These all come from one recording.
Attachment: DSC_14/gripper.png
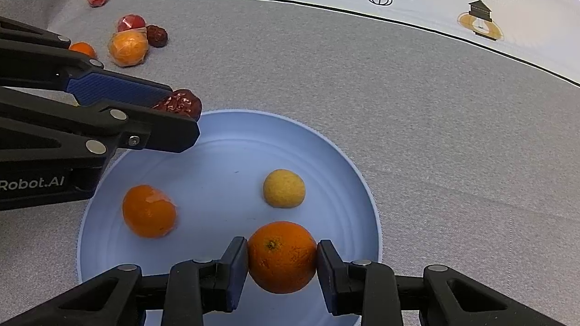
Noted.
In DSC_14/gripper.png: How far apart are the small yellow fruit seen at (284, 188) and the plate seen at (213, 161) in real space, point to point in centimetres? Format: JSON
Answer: {"estimate_cm": 6.5}
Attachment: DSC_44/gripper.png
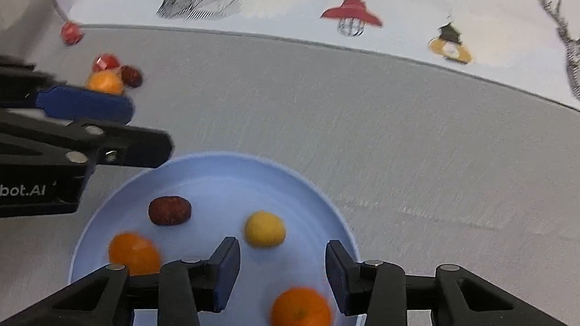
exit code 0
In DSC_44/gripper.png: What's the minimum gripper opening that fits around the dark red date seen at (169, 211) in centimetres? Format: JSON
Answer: {"estimate_cm": 2.2}
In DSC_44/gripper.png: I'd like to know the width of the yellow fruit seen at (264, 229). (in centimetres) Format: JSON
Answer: {"estimate_cm": 2.9}
